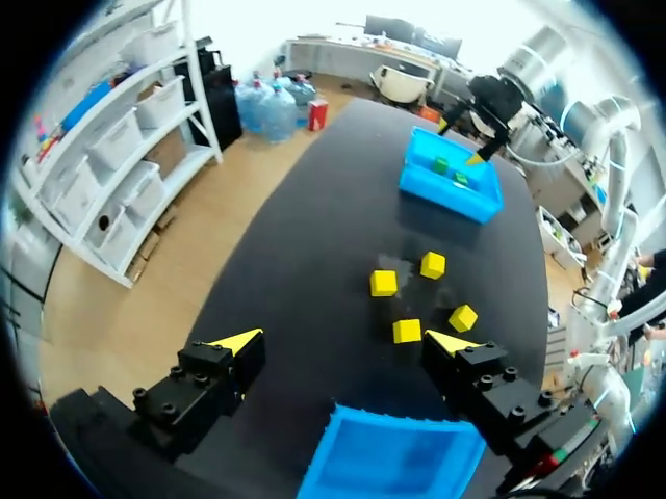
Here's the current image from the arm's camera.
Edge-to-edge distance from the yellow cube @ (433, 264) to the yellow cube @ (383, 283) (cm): 5.7
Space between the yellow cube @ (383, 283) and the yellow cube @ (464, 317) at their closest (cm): 10.5
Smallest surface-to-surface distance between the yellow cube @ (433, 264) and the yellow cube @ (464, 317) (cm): 5.8
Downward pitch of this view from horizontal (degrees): 62
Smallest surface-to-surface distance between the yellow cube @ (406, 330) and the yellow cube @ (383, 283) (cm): 4.0
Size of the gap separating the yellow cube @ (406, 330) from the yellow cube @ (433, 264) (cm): 8.2
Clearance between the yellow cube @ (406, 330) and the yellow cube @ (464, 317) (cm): 6.7
